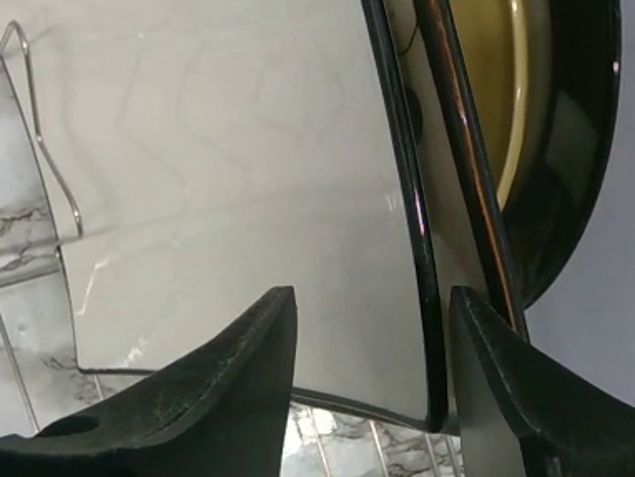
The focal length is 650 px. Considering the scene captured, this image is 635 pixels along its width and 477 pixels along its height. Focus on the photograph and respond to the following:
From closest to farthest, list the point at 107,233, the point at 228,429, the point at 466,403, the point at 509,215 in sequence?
1. the point at 228,429
2. the point at 466,403
3. the point at 509,215
4. the point at 107,233

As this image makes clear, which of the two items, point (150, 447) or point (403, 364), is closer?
point (150, 447)

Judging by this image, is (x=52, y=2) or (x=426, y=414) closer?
(x=426, y=414)

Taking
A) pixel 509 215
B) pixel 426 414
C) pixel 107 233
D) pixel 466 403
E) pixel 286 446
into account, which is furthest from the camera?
pixel 286 446

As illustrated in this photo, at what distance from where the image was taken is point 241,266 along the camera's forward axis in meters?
0.210

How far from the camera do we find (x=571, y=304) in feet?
1.182

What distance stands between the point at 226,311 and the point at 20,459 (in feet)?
0.592

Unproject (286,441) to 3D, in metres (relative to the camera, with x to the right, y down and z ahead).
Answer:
(-0.016, 0.111, 0.365)

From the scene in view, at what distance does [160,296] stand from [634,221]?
218 mm

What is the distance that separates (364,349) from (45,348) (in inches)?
8.77

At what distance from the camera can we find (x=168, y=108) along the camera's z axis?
0.736 ft

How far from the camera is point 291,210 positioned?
178 mm

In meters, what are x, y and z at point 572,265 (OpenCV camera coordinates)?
(0.142, 0.015, 0.351)

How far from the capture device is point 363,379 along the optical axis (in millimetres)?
163

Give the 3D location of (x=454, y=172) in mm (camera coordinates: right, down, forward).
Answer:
(29, -14, 133)

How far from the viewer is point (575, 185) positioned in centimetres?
17.0

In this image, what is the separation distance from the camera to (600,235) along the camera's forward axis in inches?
12.74

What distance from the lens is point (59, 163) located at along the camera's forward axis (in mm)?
296

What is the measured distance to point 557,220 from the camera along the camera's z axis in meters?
0.177

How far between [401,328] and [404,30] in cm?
6.5

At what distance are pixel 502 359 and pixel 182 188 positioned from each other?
0.158m

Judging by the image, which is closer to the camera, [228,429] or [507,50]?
[228,429]

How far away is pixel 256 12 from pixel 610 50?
3.54 inches
